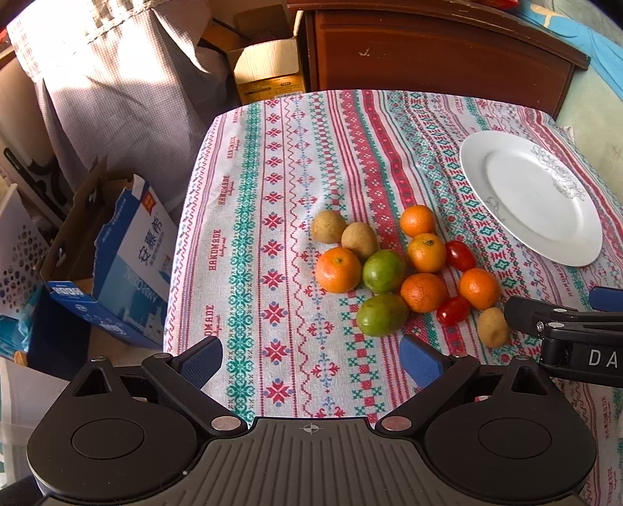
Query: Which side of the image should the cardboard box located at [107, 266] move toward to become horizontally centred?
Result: right
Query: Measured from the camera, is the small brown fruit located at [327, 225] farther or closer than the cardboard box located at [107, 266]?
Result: closer
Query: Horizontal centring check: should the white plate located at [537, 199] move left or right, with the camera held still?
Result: left
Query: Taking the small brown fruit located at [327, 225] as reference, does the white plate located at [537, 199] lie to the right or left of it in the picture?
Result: right
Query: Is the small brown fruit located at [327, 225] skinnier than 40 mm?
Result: yes
